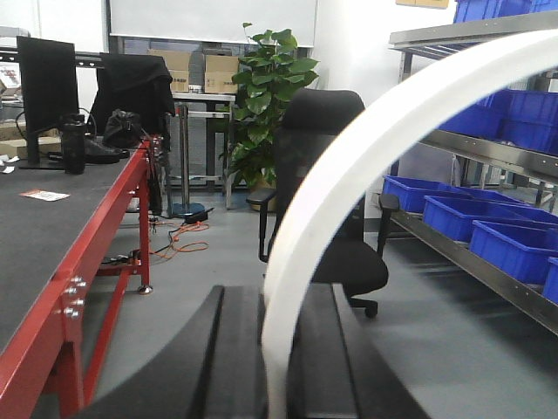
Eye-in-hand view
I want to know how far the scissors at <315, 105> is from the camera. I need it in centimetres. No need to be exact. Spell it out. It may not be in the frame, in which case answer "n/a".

n/a

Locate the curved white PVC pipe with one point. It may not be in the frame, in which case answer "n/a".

<301, 217>

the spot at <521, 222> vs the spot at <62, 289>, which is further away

the spot at <521, 222>

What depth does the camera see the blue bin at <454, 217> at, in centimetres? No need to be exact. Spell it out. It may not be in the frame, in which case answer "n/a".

two hundred seventeen centimetres

